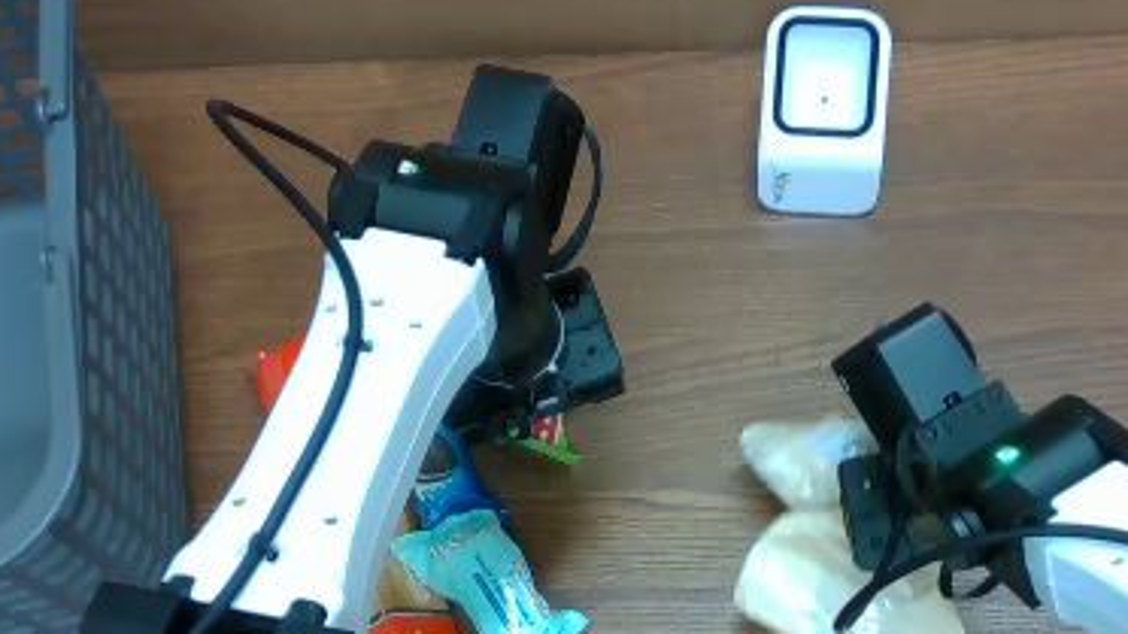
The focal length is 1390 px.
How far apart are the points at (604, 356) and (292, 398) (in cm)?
25.5
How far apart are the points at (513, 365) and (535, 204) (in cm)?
12.3
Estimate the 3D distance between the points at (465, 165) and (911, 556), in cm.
33.1
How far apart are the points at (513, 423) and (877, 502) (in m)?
0.20
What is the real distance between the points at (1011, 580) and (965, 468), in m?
0.06
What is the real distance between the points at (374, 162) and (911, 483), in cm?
31.3
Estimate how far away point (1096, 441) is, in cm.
58.1
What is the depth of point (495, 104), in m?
0.65
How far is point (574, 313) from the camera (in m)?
0.75
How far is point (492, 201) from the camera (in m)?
0.57
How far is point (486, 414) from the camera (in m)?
0.74
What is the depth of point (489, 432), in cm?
77.0
